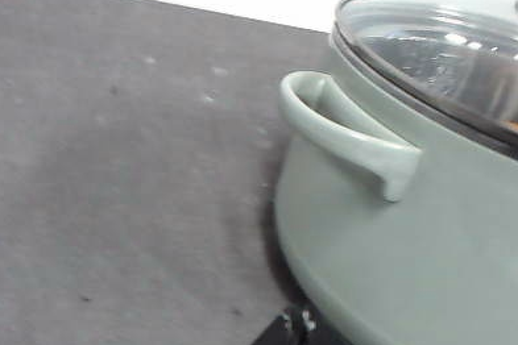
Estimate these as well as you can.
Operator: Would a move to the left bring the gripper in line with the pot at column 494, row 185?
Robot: no
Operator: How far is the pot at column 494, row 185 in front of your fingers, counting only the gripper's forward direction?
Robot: Along the gripper's pointing direction, the pot at column 494, row 185 lies ahead of the fingertips by 9.0 cm.
